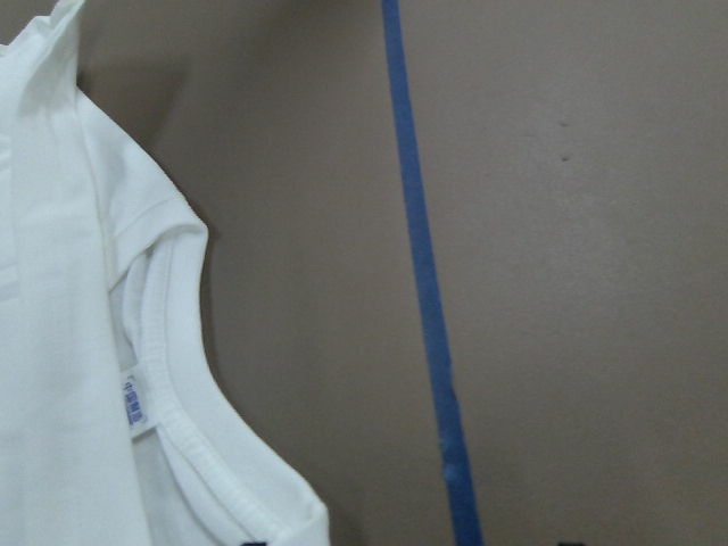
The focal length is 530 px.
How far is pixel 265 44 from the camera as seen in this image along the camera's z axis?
1.055 feet

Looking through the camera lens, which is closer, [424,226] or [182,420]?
[182,420]

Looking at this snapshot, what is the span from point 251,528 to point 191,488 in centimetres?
3.1

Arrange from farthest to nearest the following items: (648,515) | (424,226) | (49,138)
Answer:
(49,138) → (424,226) → (648,515)

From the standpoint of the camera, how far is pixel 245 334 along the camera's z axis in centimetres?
24.1

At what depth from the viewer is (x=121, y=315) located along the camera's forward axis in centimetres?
25.4

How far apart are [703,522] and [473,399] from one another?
0.09 meters

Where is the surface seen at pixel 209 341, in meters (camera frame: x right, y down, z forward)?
(-0.072, 0.032, 0.242)

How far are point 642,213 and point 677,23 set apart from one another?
4.85 inches

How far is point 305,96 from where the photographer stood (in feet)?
0.98

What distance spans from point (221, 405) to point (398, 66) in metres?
0.20

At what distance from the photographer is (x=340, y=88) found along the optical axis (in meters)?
0.30

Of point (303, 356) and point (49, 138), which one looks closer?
point (303, 356)

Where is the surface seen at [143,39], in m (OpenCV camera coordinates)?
(-0.144, -0.151, 0.342)

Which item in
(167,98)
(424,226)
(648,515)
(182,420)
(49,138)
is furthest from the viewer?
(167,98)

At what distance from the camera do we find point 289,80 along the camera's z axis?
0.31 metres

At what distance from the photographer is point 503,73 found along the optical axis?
284 millimetres

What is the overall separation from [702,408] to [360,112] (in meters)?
0.21

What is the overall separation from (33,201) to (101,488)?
0.502 feet

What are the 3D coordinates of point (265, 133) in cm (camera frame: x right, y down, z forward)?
(-5.5, -7.6, 29.1)

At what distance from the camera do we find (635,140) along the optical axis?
10.00 inches

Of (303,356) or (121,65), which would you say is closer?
(303,356)

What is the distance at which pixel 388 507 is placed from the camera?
20.1 cm
